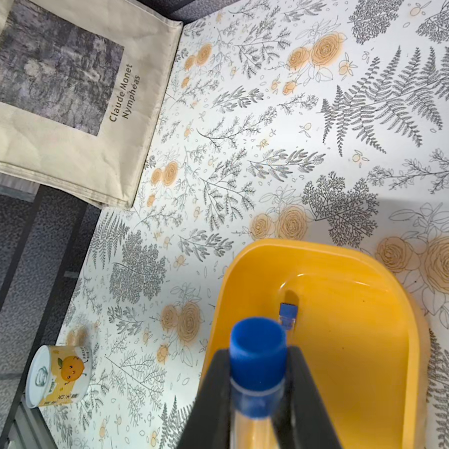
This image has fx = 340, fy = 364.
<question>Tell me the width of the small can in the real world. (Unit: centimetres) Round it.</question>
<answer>9 centimetres</answer>
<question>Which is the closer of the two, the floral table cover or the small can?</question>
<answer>the floral table cover</answer>
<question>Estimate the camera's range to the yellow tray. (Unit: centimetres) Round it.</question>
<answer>26 centimetres</answer>
